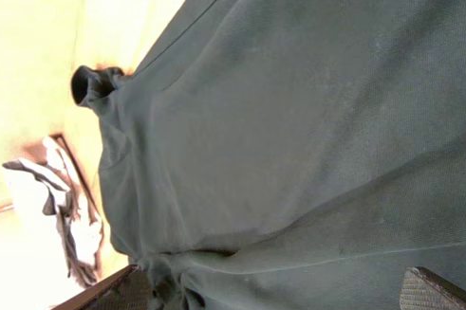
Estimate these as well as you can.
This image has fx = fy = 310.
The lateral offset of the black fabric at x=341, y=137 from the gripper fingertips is 4 centimetres right.
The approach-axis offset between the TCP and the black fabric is 11 centimetres.
